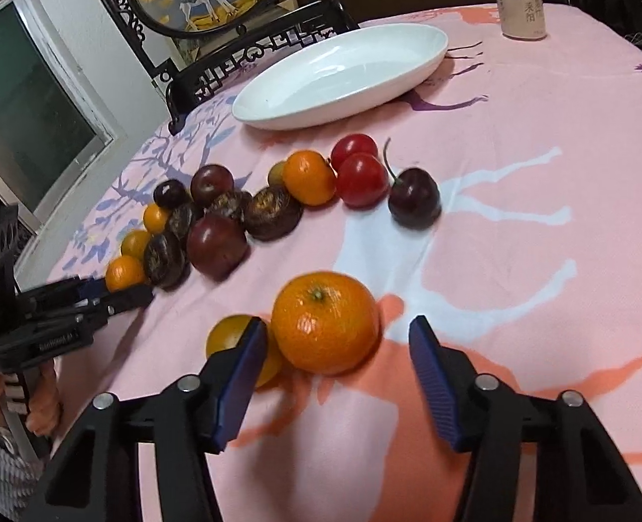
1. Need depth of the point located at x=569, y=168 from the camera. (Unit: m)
0.133 metres
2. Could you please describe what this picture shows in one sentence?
Black gripper jaws reach towards an assortment of small fruits on a pink patterned tablecloth, with an empty white plate behind them.
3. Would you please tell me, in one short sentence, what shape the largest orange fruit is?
It is round, like a slightly flattened ball.
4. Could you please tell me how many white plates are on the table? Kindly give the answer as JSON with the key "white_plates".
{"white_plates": 1}
